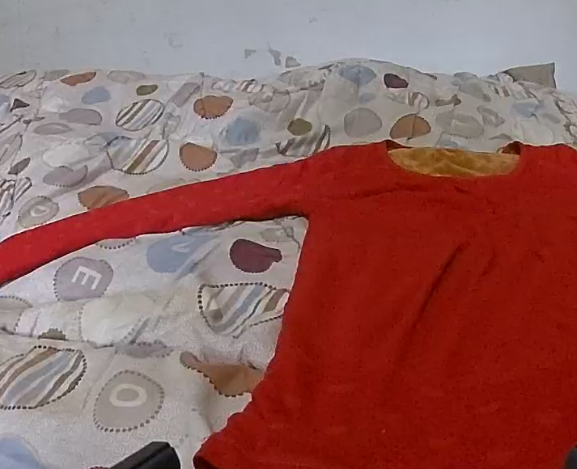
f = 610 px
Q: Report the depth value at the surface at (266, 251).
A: 520 millimetres.
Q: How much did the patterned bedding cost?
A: Can't tell the price from a photo
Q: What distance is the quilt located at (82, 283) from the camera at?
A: Maybe 523 millimetres.
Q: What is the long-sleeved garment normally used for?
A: Wearing on the upper body
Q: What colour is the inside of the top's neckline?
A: Golden tan
